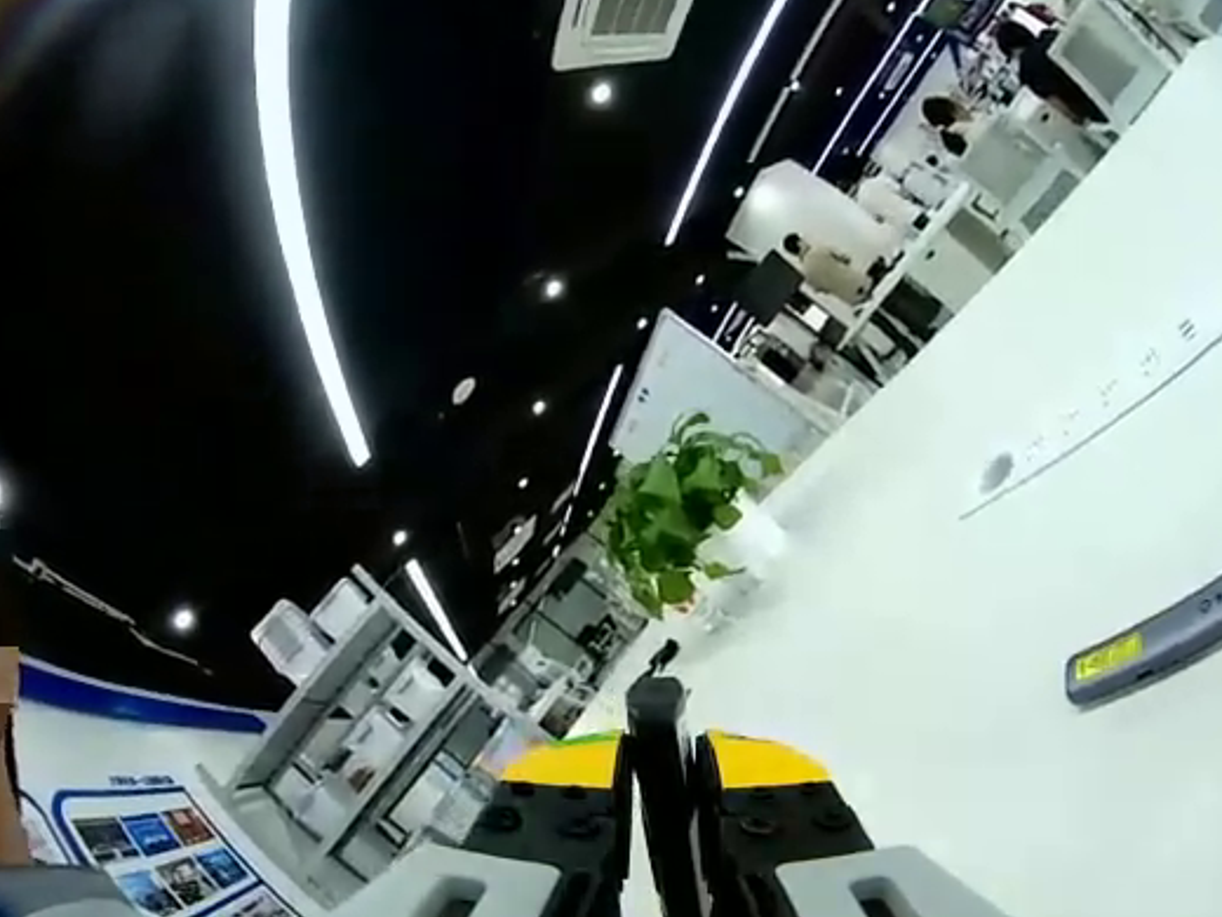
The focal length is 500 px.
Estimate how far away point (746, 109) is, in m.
3.600
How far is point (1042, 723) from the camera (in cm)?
16.2
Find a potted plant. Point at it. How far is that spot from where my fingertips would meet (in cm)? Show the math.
Where the fingertips would meet: at (696, 715), depth ≈ 12.8 cm
Potted plant: at (675, 499), depth ≈ 71.4 cm
Ahead = object depth − fingertip depth = 71.4 − 12.8 = 58.6 cm
Right of the fingertips ≈ 1.8 cm
Down from the fingertips ≈ -7.5 cm
Distance = √(ahead² + right² + down²) = √(58.6² + 1.8² + (-7.5)²) = 59.1 cm
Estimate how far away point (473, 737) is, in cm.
441.9
